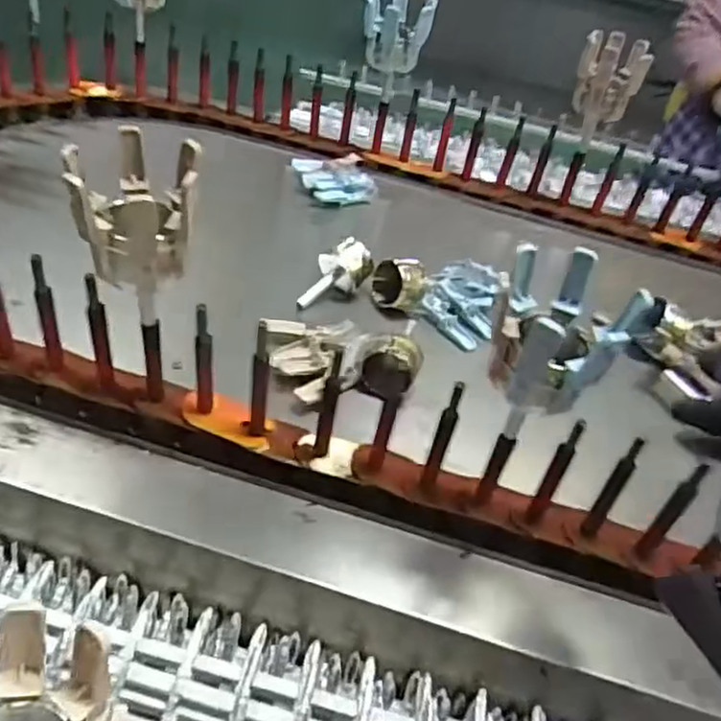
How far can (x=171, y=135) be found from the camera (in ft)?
4.093

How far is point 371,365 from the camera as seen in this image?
752mm

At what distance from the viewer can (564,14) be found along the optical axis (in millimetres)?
1745

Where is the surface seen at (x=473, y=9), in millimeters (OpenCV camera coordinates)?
(310, -968, 1940)

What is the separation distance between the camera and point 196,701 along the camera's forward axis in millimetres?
519

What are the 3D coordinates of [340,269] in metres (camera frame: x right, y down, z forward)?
(-0.024, -0.113, 0.875)

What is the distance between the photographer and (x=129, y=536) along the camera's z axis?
66.4 centimetres

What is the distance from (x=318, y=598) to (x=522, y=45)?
1.666m

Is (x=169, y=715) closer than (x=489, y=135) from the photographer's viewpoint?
Yes

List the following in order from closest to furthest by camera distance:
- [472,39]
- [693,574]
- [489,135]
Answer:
[693,574]
[489,135]
[472,39]

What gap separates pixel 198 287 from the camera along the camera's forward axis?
133.5 centimetres

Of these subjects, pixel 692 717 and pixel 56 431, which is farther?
pixel 56 431

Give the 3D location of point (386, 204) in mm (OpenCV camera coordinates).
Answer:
(43, -257, 1161)

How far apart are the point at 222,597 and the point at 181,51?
2.940 ft

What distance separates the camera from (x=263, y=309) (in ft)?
4.299

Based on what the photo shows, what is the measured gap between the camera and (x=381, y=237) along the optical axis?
118.2 centimetres

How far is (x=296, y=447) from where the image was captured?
0.662 meters

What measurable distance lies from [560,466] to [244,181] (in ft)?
2.819

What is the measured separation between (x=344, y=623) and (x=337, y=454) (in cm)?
15.6

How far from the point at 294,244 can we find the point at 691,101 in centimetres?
87.5

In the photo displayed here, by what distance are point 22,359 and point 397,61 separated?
26.20 inches

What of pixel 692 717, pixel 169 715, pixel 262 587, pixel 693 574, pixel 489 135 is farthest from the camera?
pixel 489 135
